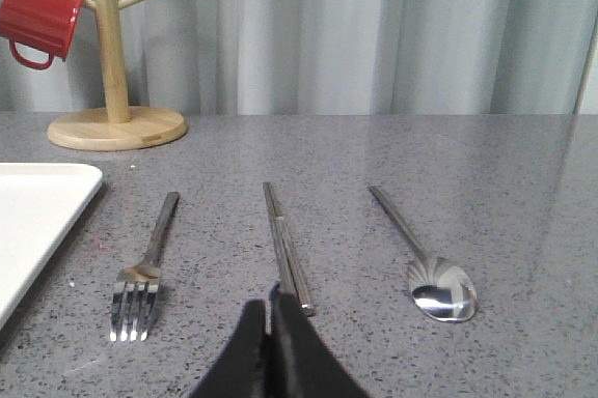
Q1. How deep is the spoon at (442, 289) relative to the fingertips, in the gripper's pointing direction? (Unit: cm) A rough figure will do.
A1. 16

Q2. What's the lateral misalignment of the spoon at (442, 289) relative to the jaws? (Unit: cm) A rough figure will do. Use signs: + is right.
A2. 10

